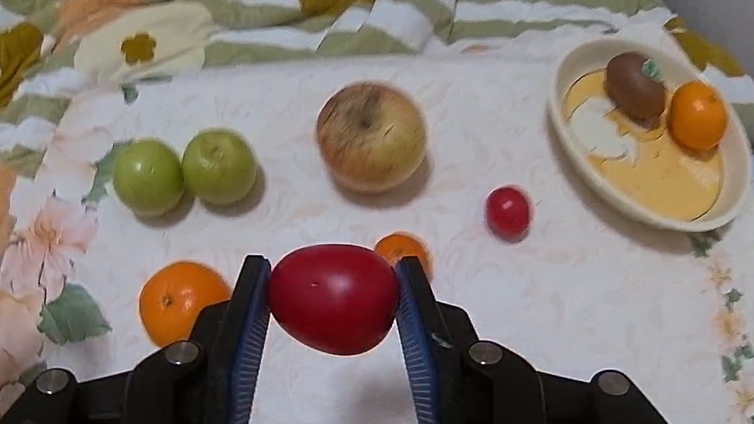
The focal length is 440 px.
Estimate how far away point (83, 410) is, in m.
0.061
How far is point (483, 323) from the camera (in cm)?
23.9
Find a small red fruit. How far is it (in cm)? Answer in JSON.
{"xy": [507, 211], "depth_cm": 25.7}
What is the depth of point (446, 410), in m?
0.064
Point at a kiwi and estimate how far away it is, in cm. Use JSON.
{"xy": [635, 87], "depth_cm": 28.5}
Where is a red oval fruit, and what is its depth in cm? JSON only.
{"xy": [331, 299], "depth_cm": 10.3}
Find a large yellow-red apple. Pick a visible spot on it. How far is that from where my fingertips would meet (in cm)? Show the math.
Where the fingertips would meet: at (332, 281), depth ≈ 12.9 cm
Large yellow-red apple: at (370, 136), depth ≈ 26.4 cm
Ahead = object depth - fingertip depth = 26.4 - 12.9 = 13.5 cm
Right of the fingertips ≈ 2.5 cm
Down from the fingertips ≈ -5.1 cm
Distance = √(ahead² + right² + down²) = √(13.5² + 2.5² + (-5.1)²) = 14.6 cm
